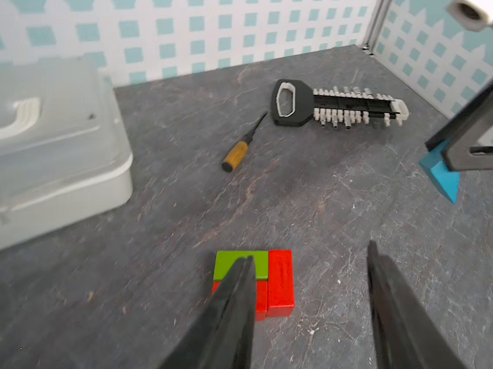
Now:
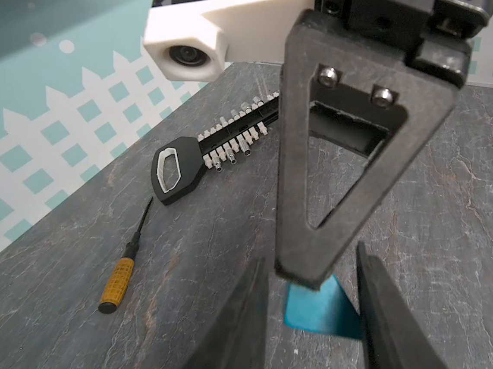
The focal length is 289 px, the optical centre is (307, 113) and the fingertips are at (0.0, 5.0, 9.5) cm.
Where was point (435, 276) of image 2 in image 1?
[452, 307]
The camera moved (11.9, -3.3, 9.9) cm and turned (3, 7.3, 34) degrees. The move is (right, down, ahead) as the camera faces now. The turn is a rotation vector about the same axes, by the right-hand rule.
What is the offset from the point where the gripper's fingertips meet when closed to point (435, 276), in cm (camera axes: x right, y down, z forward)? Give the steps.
In image 1: (452, 307)
Lens distortion: small
Without the rotation = (452, 307) rotated by (-3, -7.3, -34) degrees = (495, 213)
Parallax in y = 213 - 276 = -63 px
Pixels from centre = 213 - 113 = 100 px
Depth = (focal length * move down - pixels from centre * move ahead) / parallax = (289 * (-3.3) - 100 * 9.9) / (-63) = (-953.7 - 990) / (-63) = -1943.7 / (-63) = 30.9 cm
Right of the camera ≈ 13.6 cm
Down from the camera ≈ 16.4 cm
Offset = (right, down, depth) - fingertips = (13.6, 16.4, 30.9) - (0.0, 5.0, 9.5) = (13.6, 11.4, 21.4) cm
Between the fingers? no
